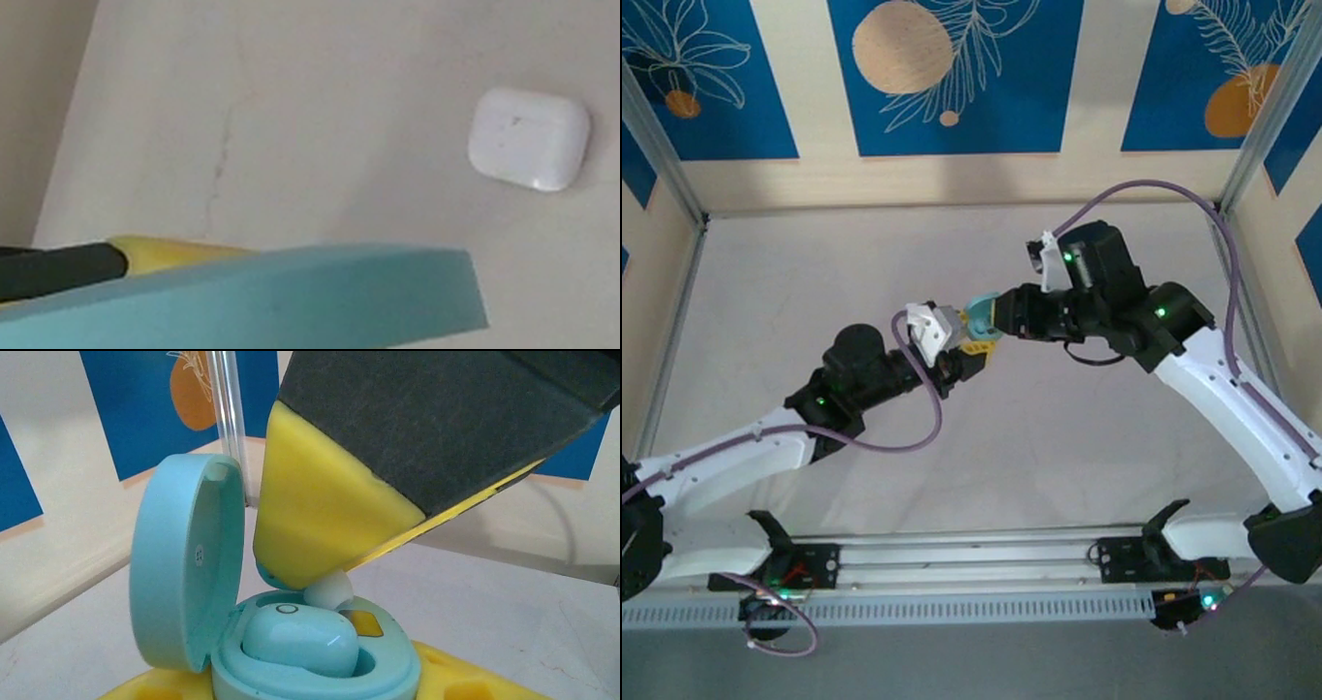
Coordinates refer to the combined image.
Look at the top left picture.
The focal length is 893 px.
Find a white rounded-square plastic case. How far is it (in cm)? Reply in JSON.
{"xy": [530, 136], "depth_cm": 41.2}
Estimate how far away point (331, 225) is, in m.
0.508
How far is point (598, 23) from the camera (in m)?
0.422
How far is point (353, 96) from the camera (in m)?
0.513
